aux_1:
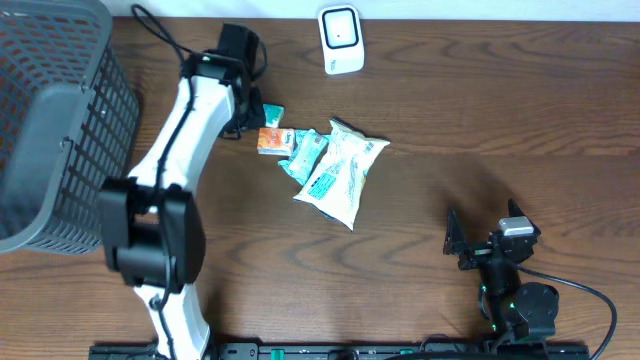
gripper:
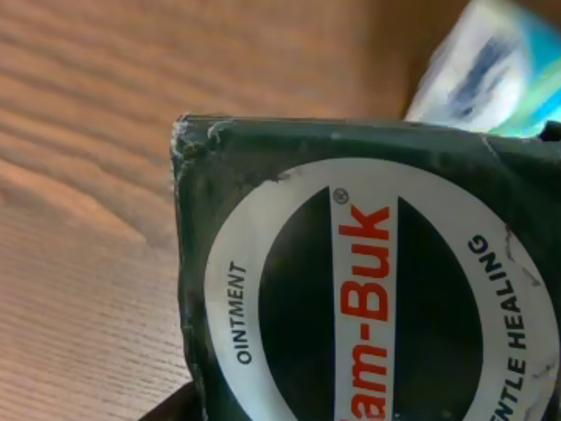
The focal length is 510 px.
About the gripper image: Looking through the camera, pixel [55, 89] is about 208 mm away.
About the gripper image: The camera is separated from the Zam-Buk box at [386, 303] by 70 mm.
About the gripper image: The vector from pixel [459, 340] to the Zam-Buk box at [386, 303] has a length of 12 mm.
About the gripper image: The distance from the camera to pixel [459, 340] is 68 mm.
